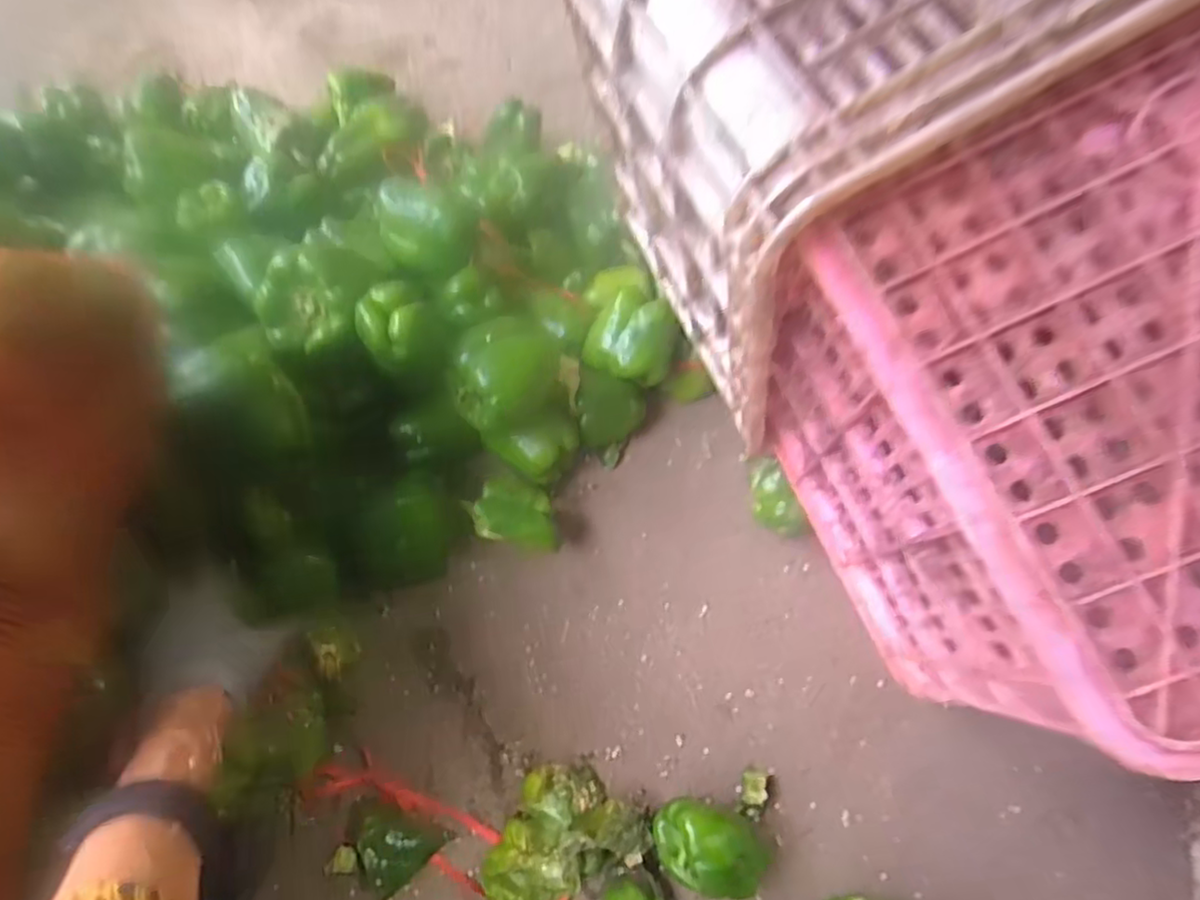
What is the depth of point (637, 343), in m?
0.628
